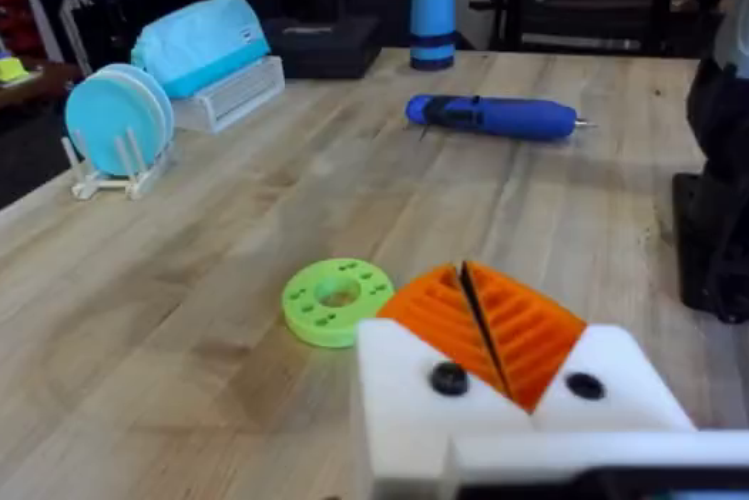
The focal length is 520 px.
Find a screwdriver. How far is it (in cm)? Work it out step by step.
Location: (493, 116)
Opposite edges: (494, 135), (496, 97)
Size in pixels = √((496 − 494)² + (135 − 97)²) = 38 px
True size ≈ 4.6 cm
Distance from the camera = focal length × true size ÷ size in pixels = 520 × 4.6 ÷ 38 = 62.9 cm
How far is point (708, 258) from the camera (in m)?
0.407
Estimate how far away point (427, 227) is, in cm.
50.6
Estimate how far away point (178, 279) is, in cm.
47.4
